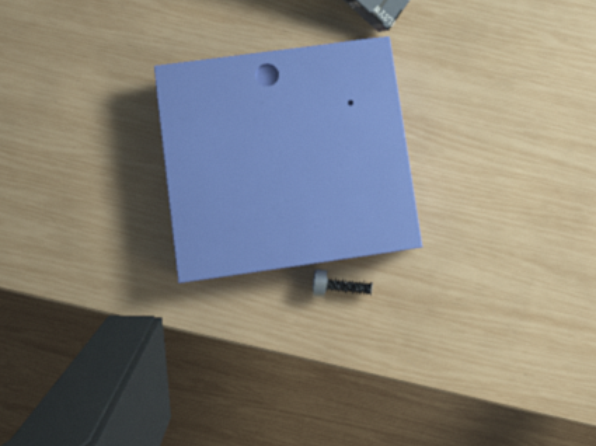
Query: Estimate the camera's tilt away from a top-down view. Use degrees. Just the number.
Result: 4
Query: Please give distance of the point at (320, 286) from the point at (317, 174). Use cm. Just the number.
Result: 7
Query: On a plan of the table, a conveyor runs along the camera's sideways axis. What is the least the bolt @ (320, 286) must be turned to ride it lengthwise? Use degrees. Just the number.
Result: 6
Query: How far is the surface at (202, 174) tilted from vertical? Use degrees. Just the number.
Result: 90
